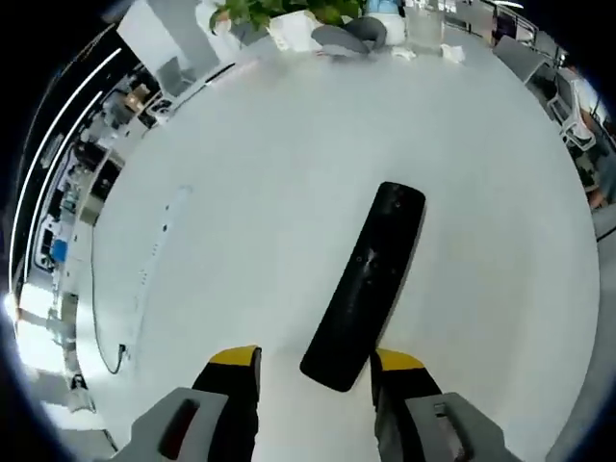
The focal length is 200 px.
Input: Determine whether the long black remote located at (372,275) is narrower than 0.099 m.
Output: yes
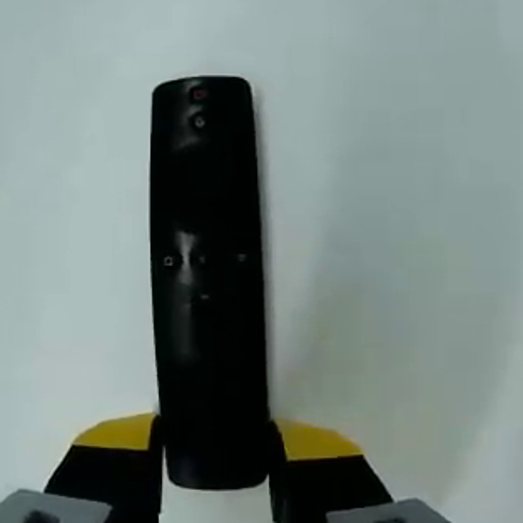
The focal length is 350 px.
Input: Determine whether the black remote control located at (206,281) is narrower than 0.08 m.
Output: yes
